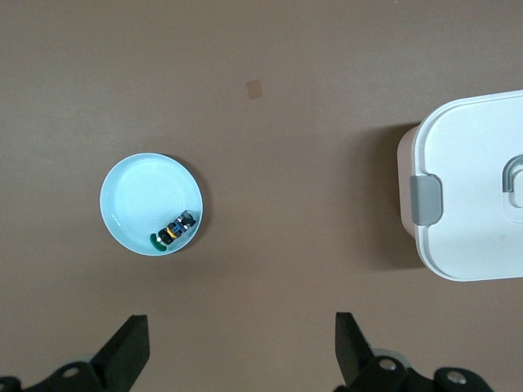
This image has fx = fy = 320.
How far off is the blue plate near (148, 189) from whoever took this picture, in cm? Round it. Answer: 57
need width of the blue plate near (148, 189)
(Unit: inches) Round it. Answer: 7
